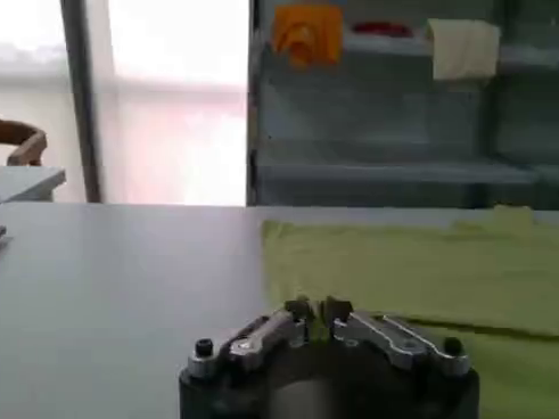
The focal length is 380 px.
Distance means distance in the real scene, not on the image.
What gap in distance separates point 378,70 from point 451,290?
1.181 meters

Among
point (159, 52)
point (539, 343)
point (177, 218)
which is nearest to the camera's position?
point (539, 343)

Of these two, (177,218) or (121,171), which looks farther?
(121,171)

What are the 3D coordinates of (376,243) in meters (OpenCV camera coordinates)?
(0.118, 0.041, 0.452)

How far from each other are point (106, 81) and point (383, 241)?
4.818ft

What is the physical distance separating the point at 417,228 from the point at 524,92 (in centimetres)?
126.9

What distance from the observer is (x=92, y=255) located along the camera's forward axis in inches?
15.71

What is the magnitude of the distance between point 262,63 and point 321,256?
1.080 metres

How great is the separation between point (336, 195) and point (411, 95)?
47.1cm

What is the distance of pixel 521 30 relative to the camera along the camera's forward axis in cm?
129.1

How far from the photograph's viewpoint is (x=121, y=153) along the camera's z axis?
5.358 ft

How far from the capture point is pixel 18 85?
1.550 m

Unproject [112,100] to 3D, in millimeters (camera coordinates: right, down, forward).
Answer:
(-684, -445, 1563)

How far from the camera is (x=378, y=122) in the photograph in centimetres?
142.6

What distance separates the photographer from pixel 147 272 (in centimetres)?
37.0

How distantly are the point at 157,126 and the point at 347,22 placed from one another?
0.862m

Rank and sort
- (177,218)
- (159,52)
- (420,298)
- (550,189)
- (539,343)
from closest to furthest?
(539,343) < (420,298) < (177,218) < (550,189) < (159,52)

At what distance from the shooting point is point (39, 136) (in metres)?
1.309

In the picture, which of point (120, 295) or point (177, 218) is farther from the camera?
point (177, 218)

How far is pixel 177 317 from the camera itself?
12.01 inches

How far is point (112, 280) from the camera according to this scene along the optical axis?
0.352 metres

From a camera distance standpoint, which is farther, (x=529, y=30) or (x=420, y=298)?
(x=529, y=30)

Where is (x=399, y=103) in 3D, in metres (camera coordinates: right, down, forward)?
(0.453, -0.402, 1.407)
